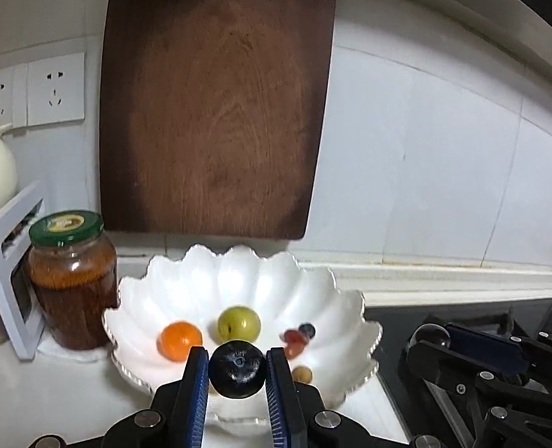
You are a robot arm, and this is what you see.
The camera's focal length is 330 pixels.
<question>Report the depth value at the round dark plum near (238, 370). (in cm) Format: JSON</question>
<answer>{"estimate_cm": 10.8}</answer>
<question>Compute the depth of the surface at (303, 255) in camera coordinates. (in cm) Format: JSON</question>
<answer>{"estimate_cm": 50.0}</answer>
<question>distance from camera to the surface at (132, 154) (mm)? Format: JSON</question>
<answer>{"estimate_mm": 366}</answer>
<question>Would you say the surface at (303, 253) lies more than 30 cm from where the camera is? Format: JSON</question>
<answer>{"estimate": true}</answer>
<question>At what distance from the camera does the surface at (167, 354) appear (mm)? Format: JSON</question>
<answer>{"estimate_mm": 311}</answer>
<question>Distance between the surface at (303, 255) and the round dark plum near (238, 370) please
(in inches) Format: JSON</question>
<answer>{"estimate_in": 15.6}</answer>
